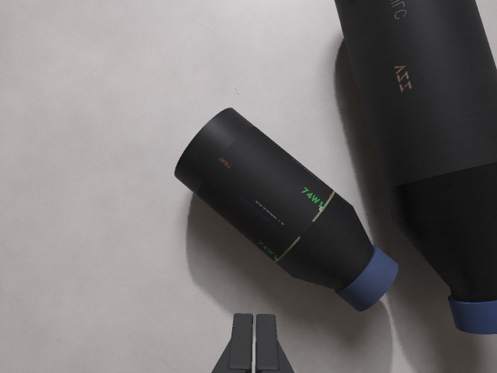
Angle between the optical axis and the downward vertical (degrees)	7°
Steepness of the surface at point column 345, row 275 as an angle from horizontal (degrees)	33°
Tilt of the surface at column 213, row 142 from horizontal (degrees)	3°
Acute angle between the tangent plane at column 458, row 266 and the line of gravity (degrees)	38°
